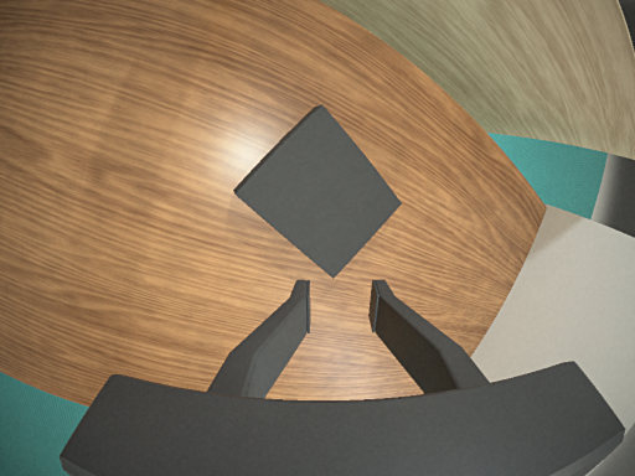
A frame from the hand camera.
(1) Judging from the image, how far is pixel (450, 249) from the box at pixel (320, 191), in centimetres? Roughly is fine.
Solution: Close to 34 centimeters.
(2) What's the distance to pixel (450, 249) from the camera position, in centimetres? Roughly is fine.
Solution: 55 centimeters or so.
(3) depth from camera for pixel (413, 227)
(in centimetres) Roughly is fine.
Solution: About 49 centimeters from the camera.
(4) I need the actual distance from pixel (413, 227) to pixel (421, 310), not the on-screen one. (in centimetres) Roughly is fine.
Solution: Just about 21 centimeters.
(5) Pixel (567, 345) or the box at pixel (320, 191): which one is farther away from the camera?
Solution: Pixel (567, 345), I'd say.
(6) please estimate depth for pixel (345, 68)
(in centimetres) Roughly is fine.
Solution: That's 36 centimeters.
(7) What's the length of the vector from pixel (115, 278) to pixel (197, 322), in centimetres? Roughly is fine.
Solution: About 15 centimeters apart.
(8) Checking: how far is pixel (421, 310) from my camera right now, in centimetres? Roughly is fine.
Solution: Pixel (421, 310) sits about 58 centimeters away.
